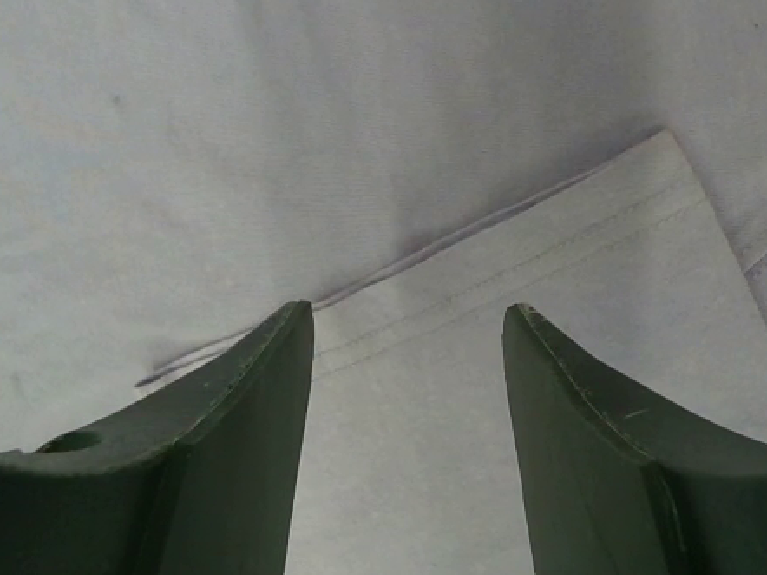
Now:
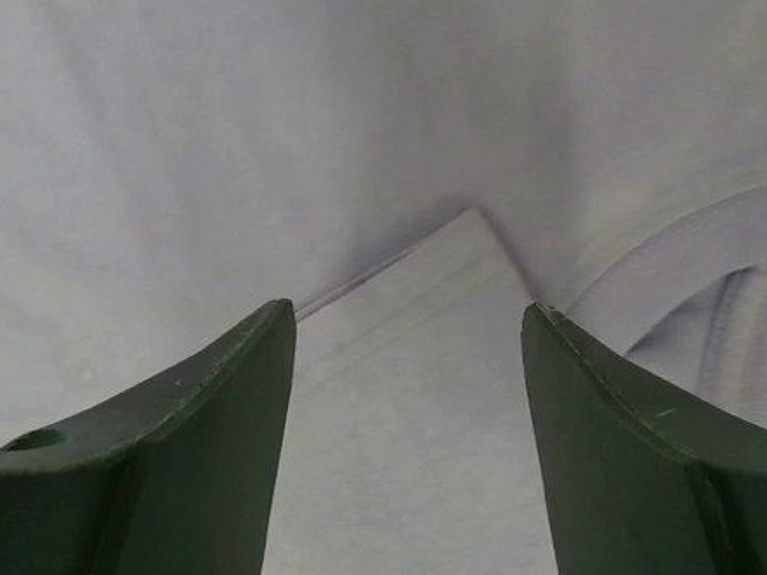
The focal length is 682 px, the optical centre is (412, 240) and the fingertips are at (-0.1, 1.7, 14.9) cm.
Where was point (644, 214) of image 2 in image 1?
out of view
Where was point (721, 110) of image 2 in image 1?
out of view
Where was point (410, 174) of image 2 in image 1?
[594, 89]
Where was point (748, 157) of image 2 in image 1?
out of view
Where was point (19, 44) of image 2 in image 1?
out of view
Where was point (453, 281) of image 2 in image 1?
[634, 211]
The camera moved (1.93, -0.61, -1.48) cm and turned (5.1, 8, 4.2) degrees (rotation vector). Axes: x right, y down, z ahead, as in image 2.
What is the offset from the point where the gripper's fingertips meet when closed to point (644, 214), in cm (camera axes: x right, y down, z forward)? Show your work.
Match in image 1: out of view, so can't triangulate
Depth by eye: about 17.6 cm
Right of the camera = (x - centre x) * depth / focal length = (644 - 412) * 17.6 / 682 = 6.0 cm
Down from the camera = (y - centre y) * depth / focal length = (214 - 240) * 17.6 / 682 = -0.7 cm
Offset = (right, down, depth) - fingertips = (6.0, -0.7, 17.6) - (-0.1, 1.7, 14.9) = (6.1, -2.4, 2.7) cm
Between the fingers? no
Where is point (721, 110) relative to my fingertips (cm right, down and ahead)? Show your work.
Match in image 1: out of view, so can't triangulate
Depth by eye: about 16.9 cm
Right of the camera = (x - centre x) * depth / focal length = (721 - 412) * 16.9 / 682 = 7.7 cm
Down from the camera = (y - centre y) * depth / focal length = (110 - 240) * 16.9 / 682 = -3.2 cm
Offset = (right, down, depth) - fingertips = (7.7, -3.2, 16.9) - (-0.1, 1.7, 14.9) = (7.8, -4.9, 2.0) cm
Between the fingers? no
